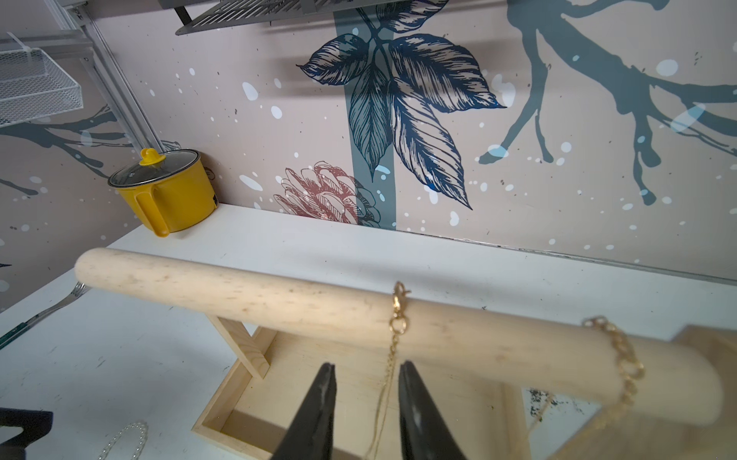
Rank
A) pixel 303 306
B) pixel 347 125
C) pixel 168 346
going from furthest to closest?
1. pixel 347 125
2. pixel 168 346
3. pixel 303 306

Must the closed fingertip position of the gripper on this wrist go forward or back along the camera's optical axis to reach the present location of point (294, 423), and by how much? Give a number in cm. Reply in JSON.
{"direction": "back", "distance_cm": 2.8}

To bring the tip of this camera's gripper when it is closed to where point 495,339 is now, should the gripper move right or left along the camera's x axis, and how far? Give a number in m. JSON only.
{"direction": "right", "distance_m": 0.036}

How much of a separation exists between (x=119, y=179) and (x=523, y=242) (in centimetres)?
78.8

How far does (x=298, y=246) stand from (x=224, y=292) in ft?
1.329

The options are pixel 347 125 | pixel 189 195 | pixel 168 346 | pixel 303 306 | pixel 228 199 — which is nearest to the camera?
pixel 303 306

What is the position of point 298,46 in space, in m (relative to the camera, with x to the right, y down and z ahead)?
(-0.112, -0.277, 0.425)

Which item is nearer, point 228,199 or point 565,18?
point 565,18

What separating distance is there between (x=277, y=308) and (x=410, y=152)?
0.404 meters

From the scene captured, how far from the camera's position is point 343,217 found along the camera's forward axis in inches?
22.92

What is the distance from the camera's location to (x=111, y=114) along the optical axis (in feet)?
1.952

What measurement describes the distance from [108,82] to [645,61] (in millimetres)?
932

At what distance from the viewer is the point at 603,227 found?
405 mm

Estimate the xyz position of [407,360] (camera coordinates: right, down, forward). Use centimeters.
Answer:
(1.5, 4.5, 9.3)

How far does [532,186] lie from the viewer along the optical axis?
412 mm

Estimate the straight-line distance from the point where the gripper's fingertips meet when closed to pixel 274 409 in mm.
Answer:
259

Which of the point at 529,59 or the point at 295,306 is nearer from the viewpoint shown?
the point at 295,306

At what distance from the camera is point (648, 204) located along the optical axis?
368 mm

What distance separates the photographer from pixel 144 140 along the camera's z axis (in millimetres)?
640

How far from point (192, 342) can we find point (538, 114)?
0.570m

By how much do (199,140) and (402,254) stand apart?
54.3 centimetres

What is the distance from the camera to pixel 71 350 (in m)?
0.373

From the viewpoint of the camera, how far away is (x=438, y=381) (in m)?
0.293

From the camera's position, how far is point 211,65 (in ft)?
1.629

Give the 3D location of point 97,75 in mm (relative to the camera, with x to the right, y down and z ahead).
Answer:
(-578, -304, 554)

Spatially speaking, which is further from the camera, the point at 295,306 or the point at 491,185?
the point at 491,185

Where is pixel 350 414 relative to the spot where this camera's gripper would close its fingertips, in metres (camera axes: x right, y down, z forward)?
(-0.018, 0.137, 0.182)
